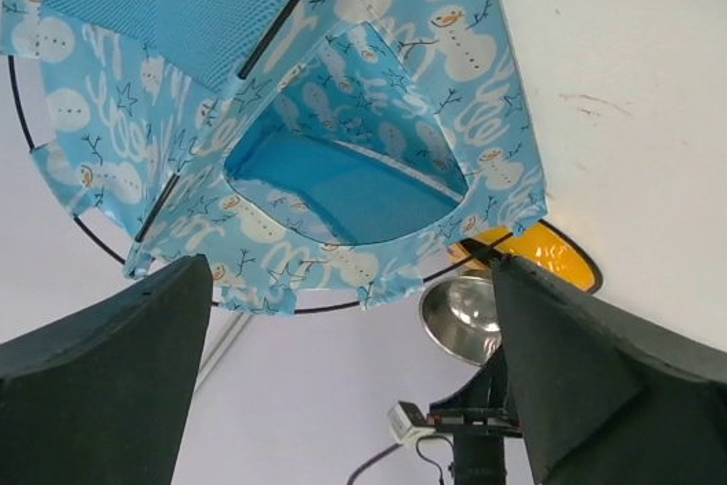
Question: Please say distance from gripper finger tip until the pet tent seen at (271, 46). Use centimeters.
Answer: roughly 14.0 cm

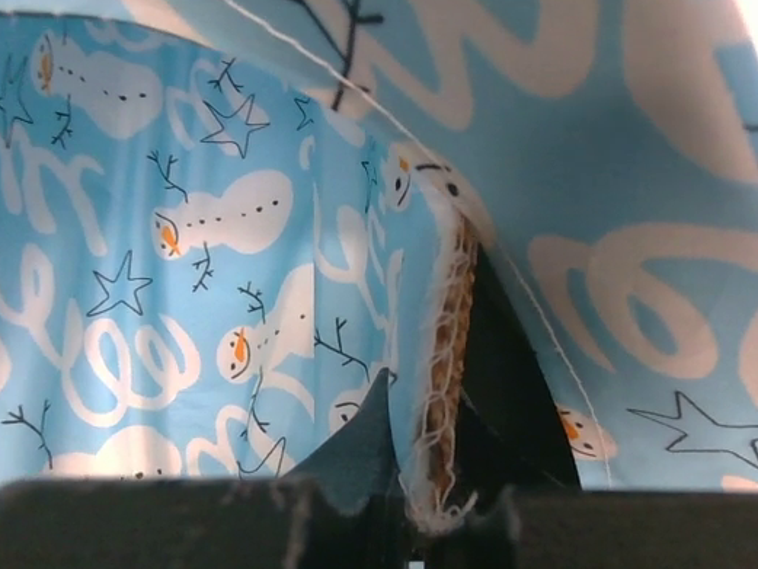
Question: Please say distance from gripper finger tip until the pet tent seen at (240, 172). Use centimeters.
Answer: roughly 12.0 cm

